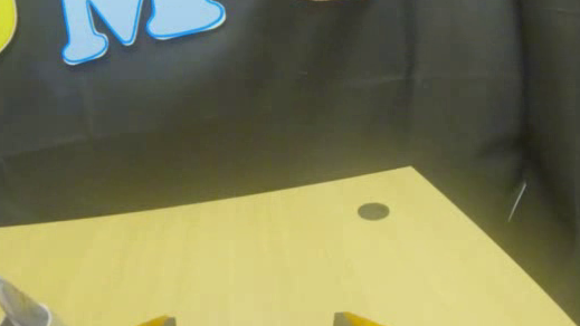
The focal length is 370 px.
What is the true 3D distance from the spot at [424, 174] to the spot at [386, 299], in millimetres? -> 389 millimetres
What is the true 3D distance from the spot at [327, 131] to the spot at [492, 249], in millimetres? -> 380 millimetres
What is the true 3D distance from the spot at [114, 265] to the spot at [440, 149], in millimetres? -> 620 millimetres
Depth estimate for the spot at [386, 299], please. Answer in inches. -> 14.5 inches
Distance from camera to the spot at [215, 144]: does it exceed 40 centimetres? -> Yes
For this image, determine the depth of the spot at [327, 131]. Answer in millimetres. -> 672 millimetres
